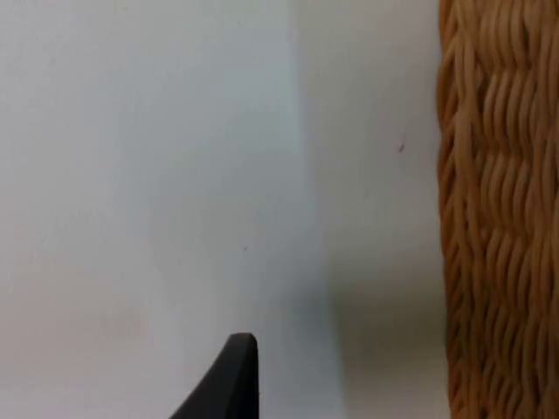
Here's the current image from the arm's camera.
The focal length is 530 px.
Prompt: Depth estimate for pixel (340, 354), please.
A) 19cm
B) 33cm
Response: A

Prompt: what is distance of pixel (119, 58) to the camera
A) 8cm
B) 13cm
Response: B

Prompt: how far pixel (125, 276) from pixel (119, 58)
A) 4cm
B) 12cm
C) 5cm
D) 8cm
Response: C

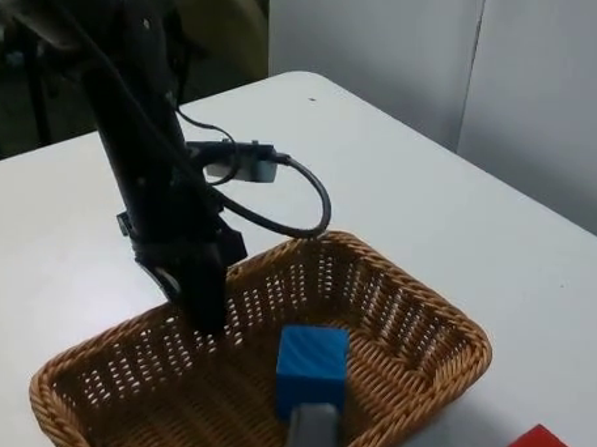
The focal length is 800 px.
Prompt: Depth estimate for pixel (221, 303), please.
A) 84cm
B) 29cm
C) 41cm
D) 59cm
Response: D

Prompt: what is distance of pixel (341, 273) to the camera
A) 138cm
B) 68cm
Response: B

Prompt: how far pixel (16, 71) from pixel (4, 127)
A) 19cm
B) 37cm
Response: B

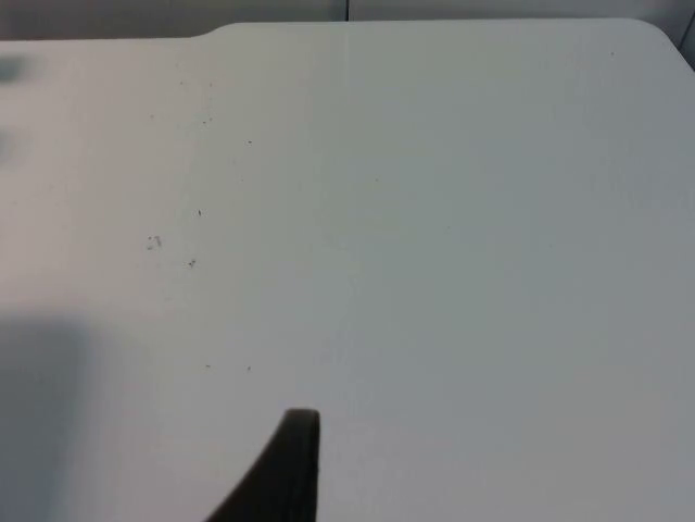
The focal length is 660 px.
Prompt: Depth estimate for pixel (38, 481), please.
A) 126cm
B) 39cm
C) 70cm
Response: B

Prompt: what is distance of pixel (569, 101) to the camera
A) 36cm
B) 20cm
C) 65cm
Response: C

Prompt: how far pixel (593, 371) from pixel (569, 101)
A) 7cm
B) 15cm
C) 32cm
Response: C

